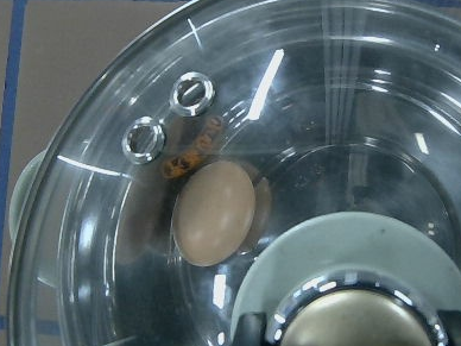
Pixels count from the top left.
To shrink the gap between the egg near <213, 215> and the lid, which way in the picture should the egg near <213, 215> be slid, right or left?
right
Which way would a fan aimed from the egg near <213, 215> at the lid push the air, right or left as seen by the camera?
right
